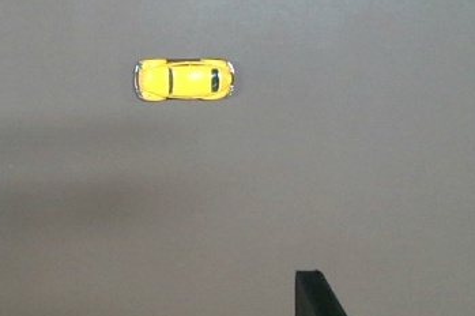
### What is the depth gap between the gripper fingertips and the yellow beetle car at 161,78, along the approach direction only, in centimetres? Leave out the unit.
42.9

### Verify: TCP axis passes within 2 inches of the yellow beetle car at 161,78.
Yes.

